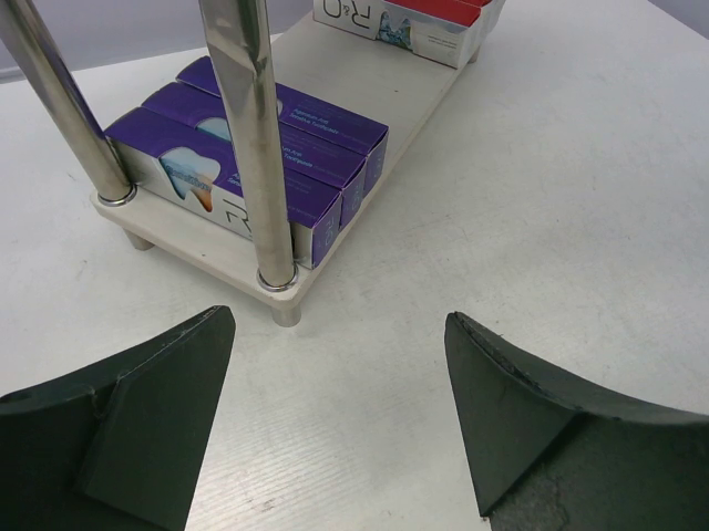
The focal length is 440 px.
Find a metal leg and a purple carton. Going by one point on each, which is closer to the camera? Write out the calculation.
Metal leg: at (26, 35), depth ≈ 23.9 cm
Purple carton: at (175, 160), depth ≈ 31.1 cm
Comparison: 23.9 < 31.1
Closer: metal leg
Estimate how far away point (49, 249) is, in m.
0.40
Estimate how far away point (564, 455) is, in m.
0.07
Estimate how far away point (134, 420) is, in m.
0.08
